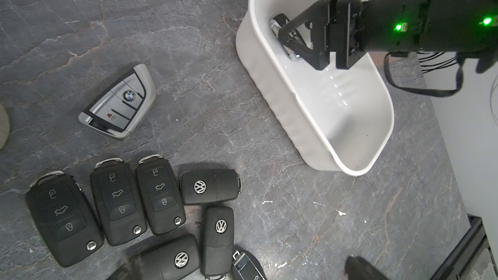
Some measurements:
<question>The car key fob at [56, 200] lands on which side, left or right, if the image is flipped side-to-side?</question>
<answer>right</answer>
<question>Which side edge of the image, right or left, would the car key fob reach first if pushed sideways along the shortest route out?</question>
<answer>left</answer>
